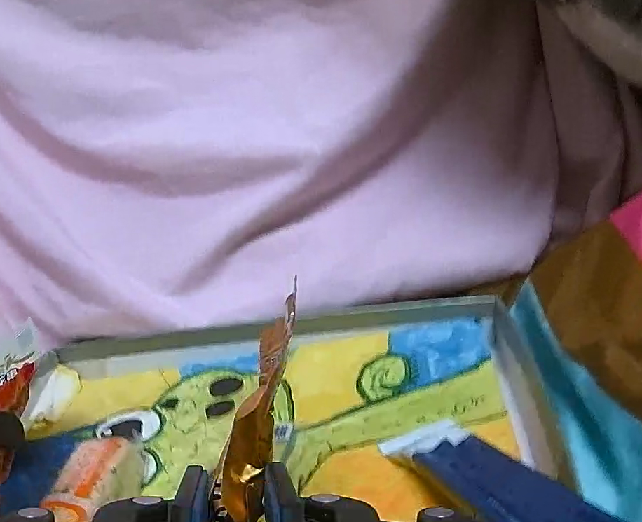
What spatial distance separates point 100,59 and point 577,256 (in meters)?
0.39

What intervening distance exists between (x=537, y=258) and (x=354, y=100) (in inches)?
7.28

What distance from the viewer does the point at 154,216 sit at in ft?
1.30

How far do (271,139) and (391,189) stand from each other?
0.334 ft

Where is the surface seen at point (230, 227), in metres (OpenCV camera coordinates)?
(-0.067, -0.026, 0.390)

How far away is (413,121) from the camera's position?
1.393 ft

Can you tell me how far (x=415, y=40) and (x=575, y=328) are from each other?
268mm

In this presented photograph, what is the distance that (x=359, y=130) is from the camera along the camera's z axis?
0.40 m

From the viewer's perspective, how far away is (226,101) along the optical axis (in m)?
0.41

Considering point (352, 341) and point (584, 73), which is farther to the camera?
point (584, 73)

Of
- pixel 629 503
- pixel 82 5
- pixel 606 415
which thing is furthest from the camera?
pixel 82 5

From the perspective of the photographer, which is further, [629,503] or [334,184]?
[334,184]

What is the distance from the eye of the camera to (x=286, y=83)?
1.339ft

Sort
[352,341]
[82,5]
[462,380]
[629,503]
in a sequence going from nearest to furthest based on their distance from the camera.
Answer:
[629,503]
[462,380]
[352,341]
[82,5]

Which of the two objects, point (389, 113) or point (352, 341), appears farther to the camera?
point (389, 113)

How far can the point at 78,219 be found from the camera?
389mm

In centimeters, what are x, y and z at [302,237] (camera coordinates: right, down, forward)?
(-1.4, -1.8, 40.0)

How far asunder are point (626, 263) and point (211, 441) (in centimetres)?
26.0

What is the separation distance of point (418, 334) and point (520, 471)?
0.526 feet

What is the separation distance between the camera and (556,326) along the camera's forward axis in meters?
0.27

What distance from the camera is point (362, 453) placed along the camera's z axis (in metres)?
0.26

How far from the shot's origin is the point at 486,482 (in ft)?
0.61

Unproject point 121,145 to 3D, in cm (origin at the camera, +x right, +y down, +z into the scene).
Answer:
(-15.5, -9.7, 39.3)
